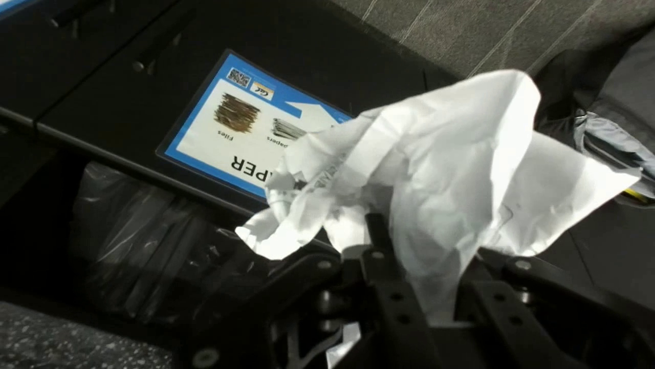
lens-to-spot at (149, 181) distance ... 34.5 centimetres
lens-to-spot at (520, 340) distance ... 8.0 centimetres
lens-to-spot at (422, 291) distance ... 12.7 centimetres
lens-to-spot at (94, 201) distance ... 41.3 centimetres
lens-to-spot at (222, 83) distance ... 46.1 centimetres
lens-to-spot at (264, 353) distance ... 8.5 centimetres
